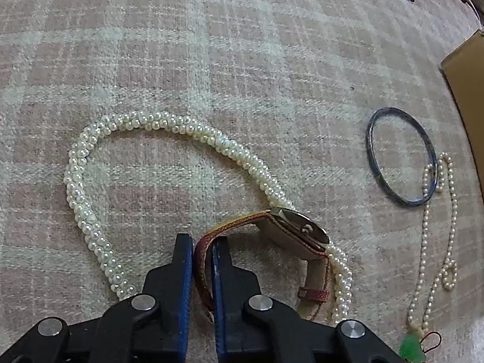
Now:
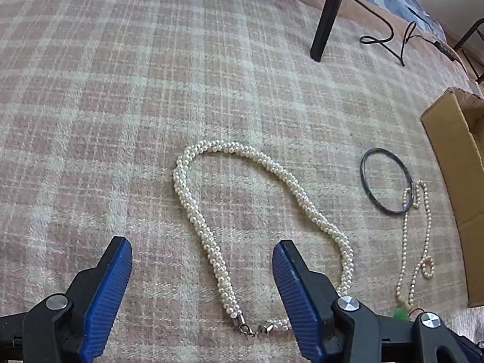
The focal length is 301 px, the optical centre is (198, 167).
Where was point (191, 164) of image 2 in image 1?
[93, 153]
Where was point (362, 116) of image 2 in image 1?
[366, 61]
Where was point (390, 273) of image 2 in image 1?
[403, 292]
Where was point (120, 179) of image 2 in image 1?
out of view
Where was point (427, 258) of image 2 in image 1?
[451, 263]
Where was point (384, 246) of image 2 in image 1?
[397, 255]
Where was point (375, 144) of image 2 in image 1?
[386, 102]
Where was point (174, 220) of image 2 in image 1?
[68, 245]
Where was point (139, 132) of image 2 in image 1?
[21, 113]
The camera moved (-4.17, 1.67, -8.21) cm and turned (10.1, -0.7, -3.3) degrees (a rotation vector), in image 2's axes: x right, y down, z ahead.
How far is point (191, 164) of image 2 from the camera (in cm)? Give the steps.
Match in image 1: (93, 153)
Lens distortion: too large to triangulate
Estimated depth ≈ 21.3 cm
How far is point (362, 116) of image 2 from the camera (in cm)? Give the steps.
Match in image 1: (366, 61)
Lens distortion: too large to triangulate
Estimated depth ≈ 27.5 cm
